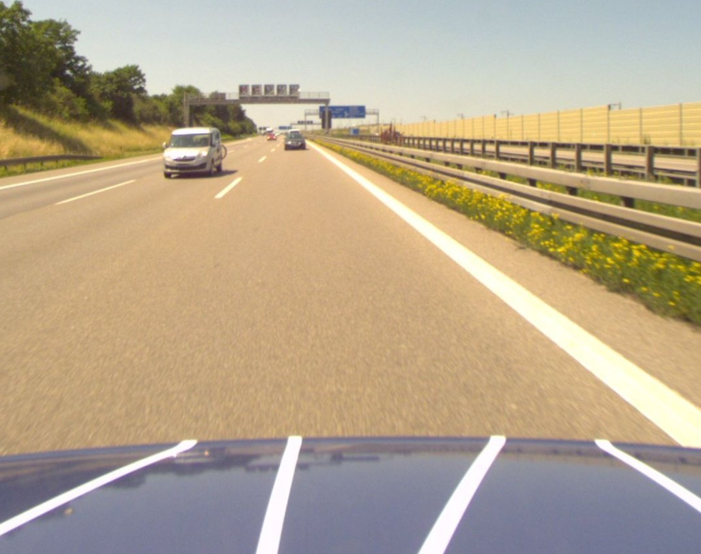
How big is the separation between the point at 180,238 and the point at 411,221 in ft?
13.4

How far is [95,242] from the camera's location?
30.8 feet

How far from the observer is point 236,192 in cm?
1640

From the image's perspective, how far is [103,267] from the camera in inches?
299

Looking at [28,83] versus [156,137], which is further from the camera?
[156,137]

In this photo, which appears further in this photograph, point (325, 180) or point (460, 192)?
point (325, 180)

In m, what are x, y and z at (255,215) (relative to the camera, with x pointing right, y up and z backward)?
(-1.97, 1.24, -11.93)

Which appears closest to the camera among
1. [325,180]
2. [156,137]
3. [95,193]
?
[95,193]

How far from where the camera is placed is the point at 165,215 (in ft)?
39.6

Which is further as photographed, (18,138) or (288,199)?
(18,138)

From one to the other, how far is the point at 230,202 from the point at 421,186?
4.51 metres

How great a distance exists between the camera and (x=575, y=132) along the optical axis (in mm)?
60326

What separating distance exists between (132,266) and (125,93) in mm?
70158

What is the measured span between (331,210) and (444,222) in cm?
284

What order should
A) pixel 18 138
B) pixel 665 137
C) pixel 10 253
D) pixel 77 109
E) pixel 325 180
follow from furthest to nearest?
pixel 77 109, pixel 665 137, pixel 18 138, pixel 325 180, pixel 10 253

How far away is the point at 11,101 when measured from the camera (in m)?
39.8

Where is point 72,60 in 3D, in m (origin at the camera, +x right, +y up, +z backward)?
(-30.60, 23.07, -59.64)

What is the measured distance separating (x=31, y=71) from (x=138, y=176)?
80.8 feet

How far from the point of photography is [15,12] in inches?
1455

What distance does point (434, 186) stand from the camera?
13.5m

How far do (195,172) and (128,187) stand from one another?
261 centimetres

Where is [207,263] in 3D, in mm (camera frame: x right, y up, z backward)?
(-1890, 182, -7745)

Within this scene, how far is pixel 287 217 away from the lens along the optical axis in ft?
38.5
